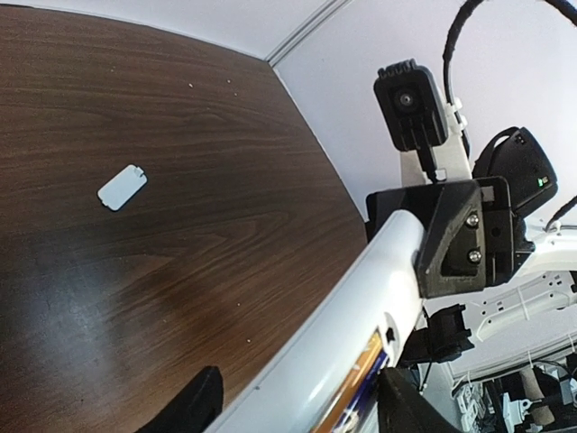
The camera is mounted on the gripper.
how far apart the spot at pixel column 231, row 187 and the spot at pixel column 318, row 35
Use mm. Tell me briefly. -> 579 millimetres
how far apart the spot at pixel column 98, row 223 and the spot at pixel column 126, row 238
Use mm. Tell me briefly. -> 32 millimetres
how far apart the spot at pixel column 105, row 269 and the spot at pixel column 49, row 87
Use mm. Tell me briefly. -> 232 millimetres
